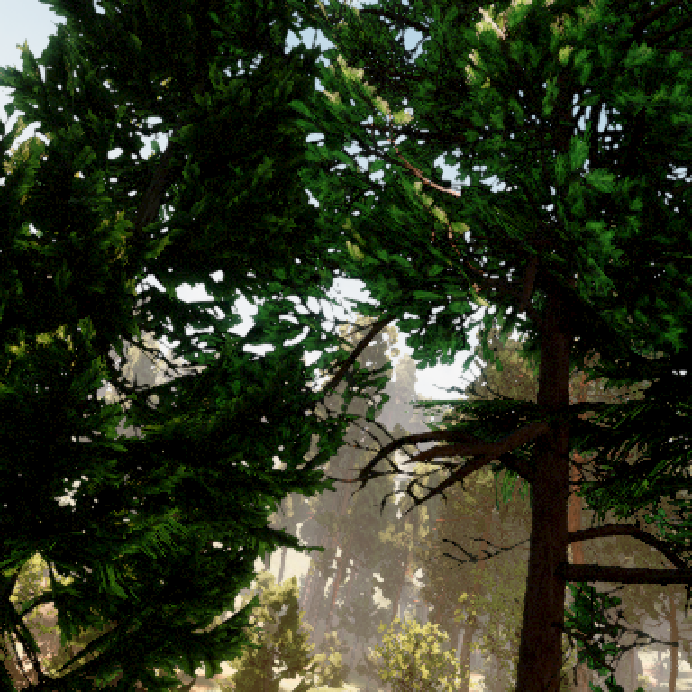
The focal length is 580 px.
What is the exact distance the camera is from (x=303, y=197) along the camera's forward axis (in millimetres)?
8682

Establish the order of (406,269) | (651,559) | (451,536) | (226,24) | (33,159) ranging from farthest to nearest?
(451,536) → (651,559) → (226,24) → (33,159) → (406,269)

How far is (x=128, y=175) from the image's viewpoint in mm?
9344

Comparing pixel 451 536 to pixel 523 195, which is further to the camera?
pixel 451 536

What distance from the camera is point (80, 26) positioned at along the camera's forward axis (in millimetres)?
8743

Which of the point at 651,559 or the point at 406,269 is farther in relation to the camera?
the point at 651,559

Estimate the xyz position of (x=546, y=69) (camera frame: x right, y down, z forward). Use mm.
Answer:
(1690, -2329, 4580)

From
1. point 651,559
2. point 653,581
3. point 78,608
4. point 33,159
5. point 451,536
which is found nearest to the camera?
point 33,159

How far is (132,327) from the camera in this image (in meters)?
6.94

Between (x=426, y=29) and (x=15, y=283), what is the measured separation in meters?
7.64

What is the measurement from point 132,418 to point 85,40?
20.8 ft

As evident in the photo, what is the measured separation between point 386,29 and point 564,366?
20.9 feet

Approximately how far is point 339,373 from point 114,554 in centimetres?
439

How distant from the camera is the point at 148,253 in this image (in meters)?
6.82

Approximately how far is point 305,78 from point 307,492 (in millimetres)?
5861

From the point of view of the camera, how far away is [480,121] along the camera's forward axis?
6.44 m

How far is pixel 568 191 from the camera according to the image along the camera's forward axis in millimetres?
4276

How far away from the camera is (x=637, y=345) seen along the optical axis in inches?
457

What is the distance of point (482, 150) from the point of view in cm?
661

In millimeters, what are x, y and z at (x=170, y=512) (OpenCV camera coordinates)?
(-1263, 1191, 4388)

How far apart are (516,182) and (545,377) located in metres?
2.97

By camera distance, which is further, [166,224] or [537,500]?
[537,500]

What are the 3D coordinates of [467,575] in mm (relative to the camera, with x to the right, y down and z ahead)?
(13985, 25617, 66334)
